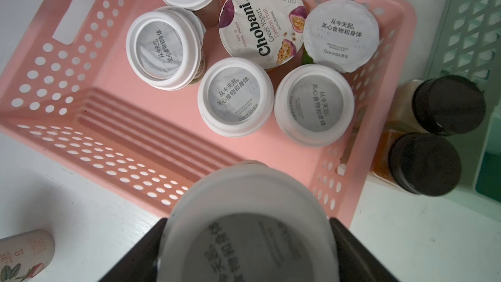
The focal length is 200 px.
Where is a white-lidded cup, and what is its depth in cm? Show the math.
Position in the image: (168, 31)
Edges: (126, 49), (201, 48)
Apparent size = sqrt((201 - 126)**2 + (49 - 48)**2) = 75 px
Physical size ~ 6.9 cm
Depth = focal length * physical size / apparent size = 200 * 6.9 / 75 = 18.4 cm
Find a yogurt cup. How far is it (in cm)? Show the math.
Position in the image: (235, 92)
Edges: (198, 97), (273, 97)
Apparent size = 273 - 198 = 75 px
Physical size ~ 6.8 cm
Depth = focal length * physical size / apparent size = 200 * 6.8 / 75 = 18.1 cm
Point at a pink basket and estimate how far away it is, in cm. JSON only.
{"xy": [69, 100], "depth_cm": 23.4}
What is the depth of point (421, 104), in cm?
15.2
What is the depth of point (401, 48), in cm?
16.9
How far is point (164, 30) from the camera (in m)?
0.18
